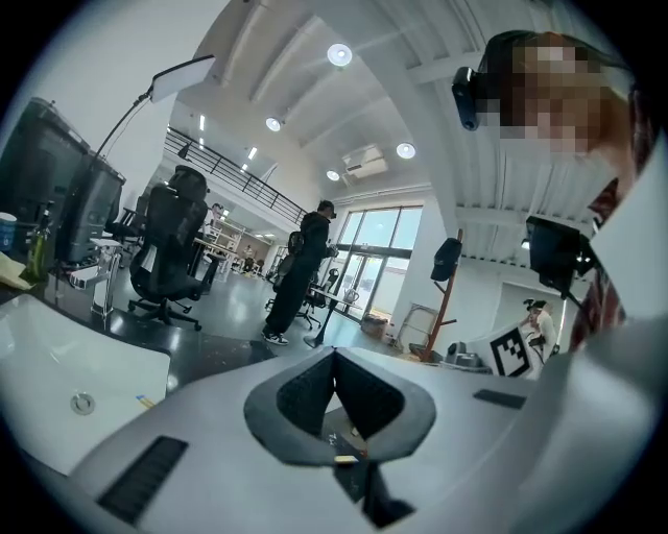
Which is at less depth: the spot at <355, 208> or the spot at <371, 268>? -> spot at <371, 268>
Please compare the spot at <409, 174> and the spot at <373, 189> and say which is nearer to the camera. -> spot at <409, 174>
What's the depth of the spot at <412, 333> in this frame, in metres? Round it. -> 3.4
Give an estimate of the distance between the spot at <355, 208> and the spot at <412, 333>. In metres, please. Round it. -> 5.3
Check whether the distance from the camera to the spot at <477, 238> is below 4 meters. -> yes
From the camera, how far is the spot at <333, 340>, in metres? Round it. -> 2.5
How far is the spot at <333, 340> to the spot at <371, 268>, in metres? Round it. -> 3.2
